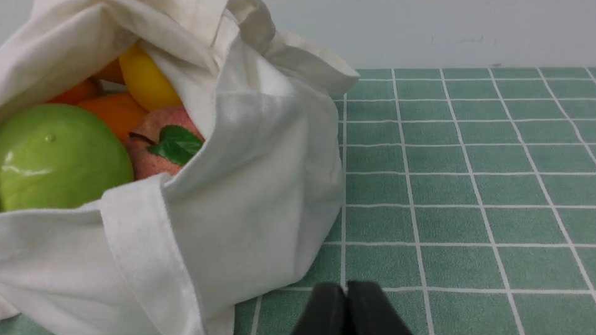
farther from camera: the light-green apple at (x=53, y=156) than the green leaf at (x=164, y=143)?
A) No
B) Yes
A) No
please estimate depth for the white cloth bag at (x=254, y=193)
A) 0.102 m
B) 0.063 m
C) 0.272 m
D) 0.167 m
C) 0.272 m
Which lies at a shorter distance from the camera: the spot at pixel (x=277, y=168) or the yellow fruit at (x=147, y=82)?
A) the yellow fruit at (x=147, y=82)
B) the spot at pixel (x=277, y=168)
B) the spot at pixel (x=277, y=168)
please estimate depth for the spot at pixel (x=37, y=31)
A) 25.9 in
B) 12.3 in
B) 12.3 in
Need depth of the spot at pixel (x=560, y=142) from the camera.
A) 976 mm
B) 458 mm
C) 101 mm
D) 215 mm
B) 458 mm
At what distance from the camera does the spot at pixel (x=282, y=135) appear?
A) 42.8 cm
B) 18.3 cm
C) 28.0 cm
C) 28.0 cm
